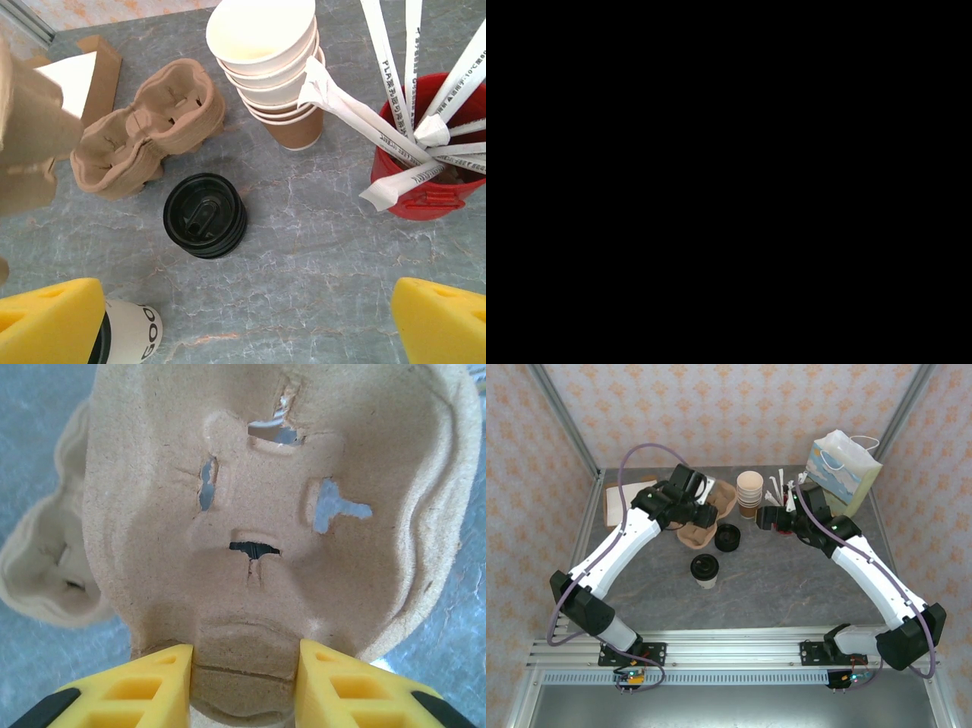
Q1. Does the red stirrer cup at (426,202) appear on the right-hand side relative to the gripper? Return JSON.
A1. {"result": true}

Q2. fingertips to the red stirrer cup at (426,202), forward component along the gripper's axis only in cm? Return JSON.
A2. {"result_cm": 13.7}

